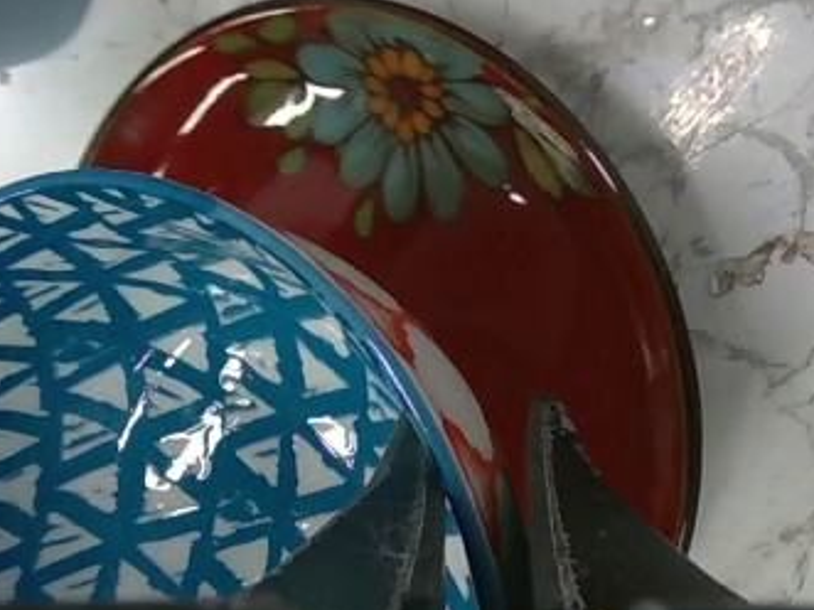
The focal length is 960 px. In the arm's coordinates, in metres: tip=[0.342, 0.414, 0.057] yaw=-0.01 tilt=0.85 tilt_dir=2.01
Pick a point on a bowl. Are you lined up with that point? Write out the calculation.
Bowl: at (94, 414)
Spot straight below the gripper: (571, 387)
Gap right in the image ≈ -0.073 m
Gap up in the image ≈ -0.003 m
Image right, in the arm's axes = (cos(yaw), sin(yaw)) = (cos(-0.01), sin(-0.01)) = (1.000, -0.010)
Image up, in the arm's axes = (-sin(yaw), cos(yaw)) = (0.010, 1.000)
Move = gap right * image right + gap up * image up = -0.073 * (1.000, -0.010) + (-0.003) * (0.010, 1.000) = (-0.073, -0.002) m
New position = tip + move = (0.342, 0.414) + (-0.073, -0.002) = (0.269, 0.412) m
Length of the move = sqrt((-0.073)^2 + (-0.002)^2) = 0.073 m
Lined up (within 0.02 m)? 0.073 >= 0.02, so no
